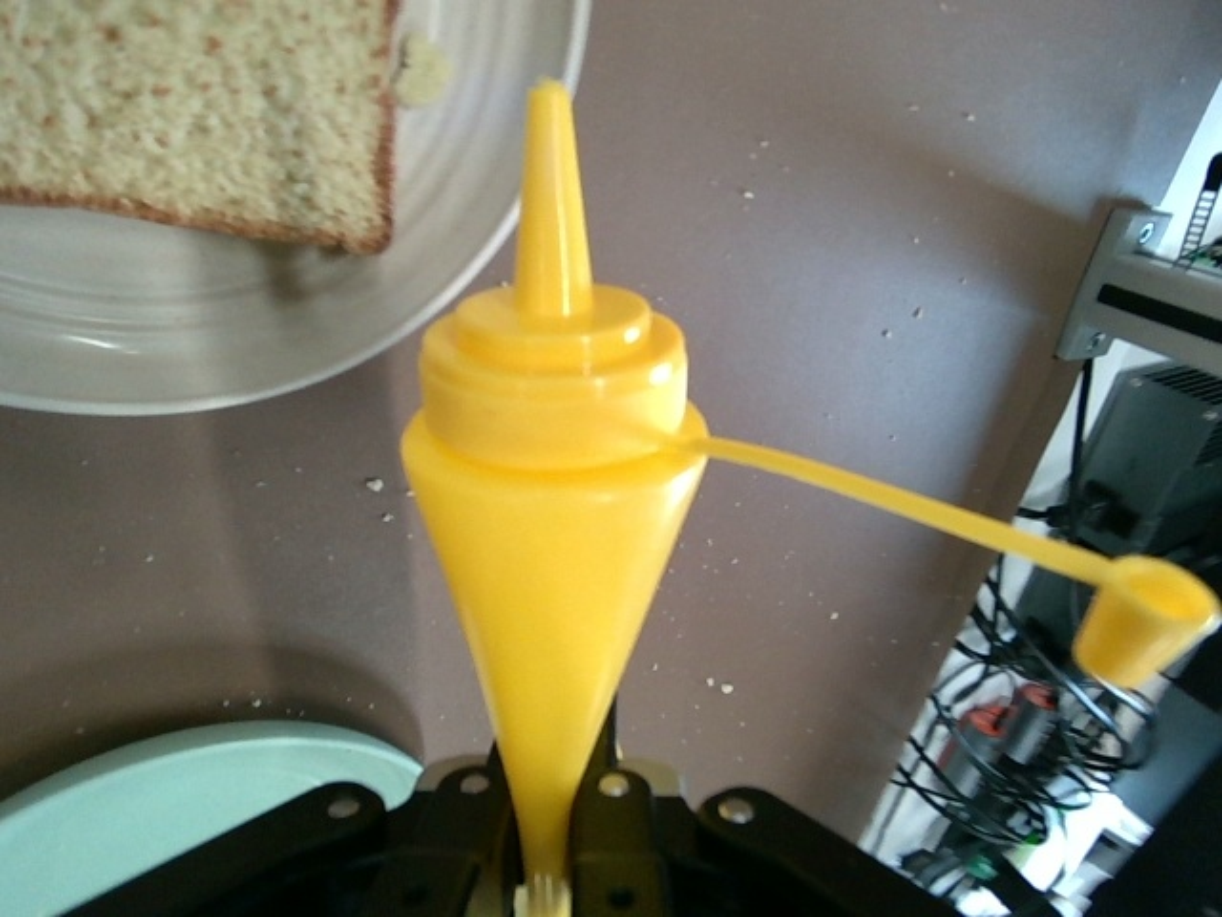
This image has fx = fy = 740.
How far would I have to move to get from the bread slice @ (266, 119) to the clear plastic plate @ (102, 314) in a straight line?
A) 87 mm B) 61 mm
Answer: B
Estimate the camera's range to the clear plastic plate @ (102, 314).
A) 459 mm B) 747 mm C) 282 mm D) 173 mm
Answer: D
